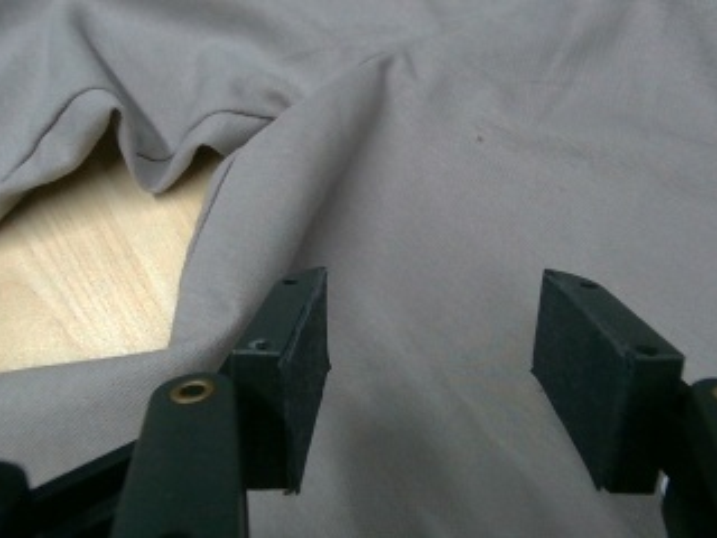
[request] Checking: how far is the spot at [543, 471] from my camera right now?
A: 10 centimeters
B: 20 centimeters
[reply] A
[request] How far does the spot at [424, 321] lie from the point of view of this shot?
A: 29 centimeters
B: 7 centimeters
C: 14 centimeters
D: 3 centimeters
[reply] C
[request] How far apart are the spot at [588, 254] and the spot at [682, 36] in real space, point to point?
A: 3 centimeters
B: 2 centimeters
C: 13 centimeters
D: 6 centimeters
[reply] C
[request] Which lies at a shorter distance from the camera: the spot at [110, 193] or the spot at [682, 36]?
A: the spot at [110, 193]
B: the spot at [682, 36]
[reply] A
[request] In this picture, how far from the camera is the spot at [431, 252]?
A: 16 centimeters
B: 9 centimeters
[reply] A
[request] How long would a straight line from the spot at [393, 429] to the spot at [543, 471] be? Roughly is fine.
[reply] 3 centimeters
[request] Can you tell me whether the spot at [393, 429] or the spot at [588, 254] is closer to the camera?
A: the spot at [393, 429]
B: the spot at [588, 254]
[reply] A
